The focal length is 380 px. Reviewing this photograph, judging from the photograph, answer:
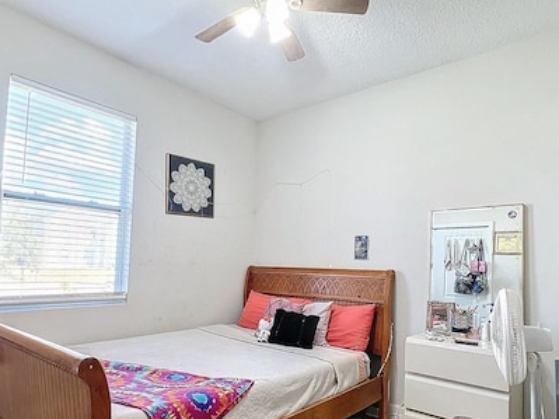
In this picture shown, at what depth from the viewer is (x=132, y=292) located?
10.5 ft

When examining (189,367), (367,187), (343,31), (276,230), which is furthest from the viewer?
(276,230)

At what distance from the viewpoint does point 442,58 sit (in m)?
3.07

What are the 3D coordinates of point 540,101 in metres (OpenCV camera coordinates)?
(1.77, -0.71, 2.65)

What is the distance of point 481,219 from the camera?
2733 millimetres

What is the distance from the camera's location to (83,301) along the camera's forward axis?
9.56 ft

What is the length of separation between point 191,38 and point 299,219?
1796 mm

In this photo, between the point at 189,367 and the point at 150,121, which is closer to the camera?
the point at 189,367

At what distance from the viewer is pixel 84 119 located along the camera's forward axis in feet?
10.3

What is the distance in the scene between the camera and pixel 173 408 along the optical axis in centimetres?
158

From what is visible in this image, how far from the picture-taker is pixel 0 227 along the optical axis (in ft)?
8.60

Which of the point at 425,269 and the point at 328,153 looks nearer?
the point at 425,269

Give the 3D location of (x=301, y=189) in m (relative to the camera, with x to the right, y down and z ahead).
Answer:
(0.23, -0.17, 3.92)

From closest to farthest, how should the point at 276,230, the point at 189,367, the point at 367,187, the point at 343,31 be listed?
1. the point at 189,367
2. the point at 343,31
3. the point at 367,187
4. the point at 276,230

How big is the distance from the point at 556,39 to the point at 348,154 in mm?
1674

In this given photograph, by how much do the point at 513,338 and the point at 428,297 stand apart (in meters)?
1.41

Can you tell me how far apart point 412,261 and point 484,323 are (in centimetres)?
75

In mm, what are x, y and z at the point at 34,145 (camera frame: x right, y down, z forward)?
(-1706, -427, 2841)

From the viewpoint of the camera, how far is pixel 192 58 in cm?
327

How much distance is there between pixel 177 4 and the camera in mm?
2623

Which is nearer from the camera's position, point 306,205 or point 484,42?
point 484,42

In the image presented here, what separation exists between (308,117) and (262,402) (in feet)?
9.42

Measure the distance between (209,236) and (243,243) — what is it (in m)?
0.46
